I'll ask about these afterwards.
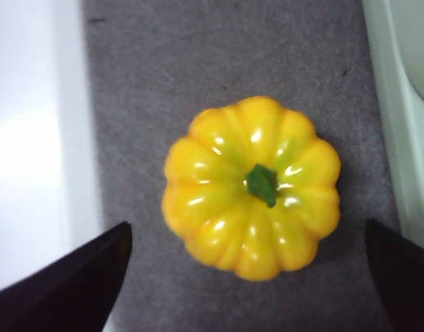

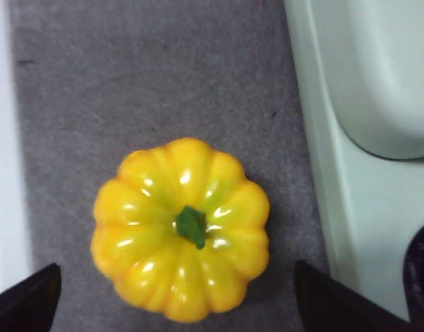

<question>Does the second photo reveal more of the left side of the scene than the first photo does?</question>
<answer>no</answer>
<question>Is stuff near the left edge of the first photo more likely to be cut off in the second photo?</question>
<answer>yes</answer>
